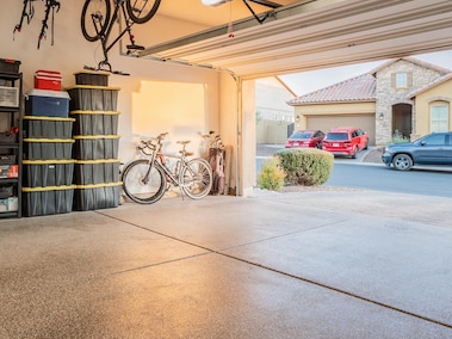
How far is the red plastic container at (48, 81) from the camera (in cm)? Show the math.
Endpoints: (33, 80), (62, 80)
Real size ≈ 39.7 cm
Size in the image = 62 - 33 = 29 px
Focal length ≈ 390 px
Depth = focal length * real size / size in the image = 390 * 39.7 / 29 = 533.9 cm
